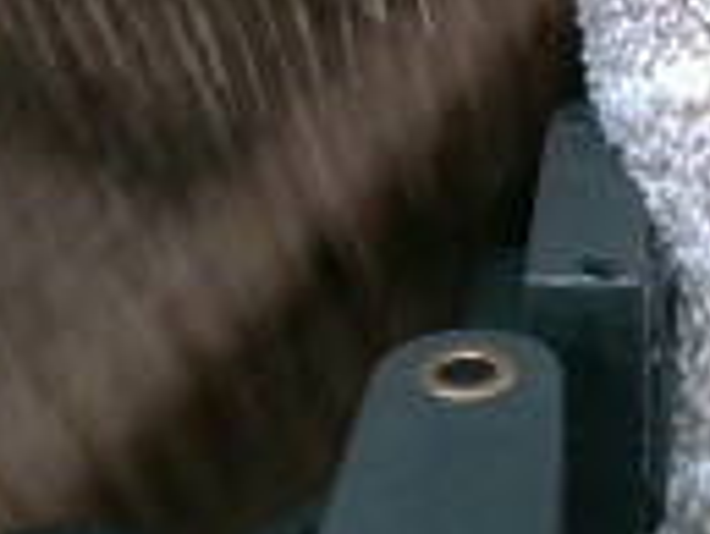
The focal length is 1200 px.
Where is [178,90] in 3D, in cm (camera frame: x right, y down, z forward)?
(-3.5, -3.7, 25.9)

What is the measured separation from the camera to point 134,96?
0.270m

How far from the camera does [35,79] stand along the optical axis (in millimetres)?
290

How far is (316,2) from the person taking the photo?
21.7 cm

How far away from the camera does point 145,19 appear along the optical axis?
251 millimetres

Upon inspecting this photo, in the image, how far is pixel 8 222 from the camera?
0.275 metres

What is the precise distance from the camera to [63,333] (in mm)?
250

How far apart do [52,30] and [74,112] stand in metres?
0.021

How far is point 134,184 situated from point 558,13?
18.8 cm

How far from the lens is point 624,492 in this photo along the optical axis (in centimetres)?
7.7

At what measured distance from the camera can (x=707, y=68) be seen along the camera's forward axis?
3.16 inches

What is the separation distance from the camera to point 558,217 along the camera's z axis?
0.268 ft

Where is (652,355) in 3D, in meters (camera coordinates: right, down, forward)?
(0.019, 0.006, 0.078)

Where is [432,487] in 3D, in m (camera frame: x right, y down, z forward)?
(0.004, 0.011, 0.063)
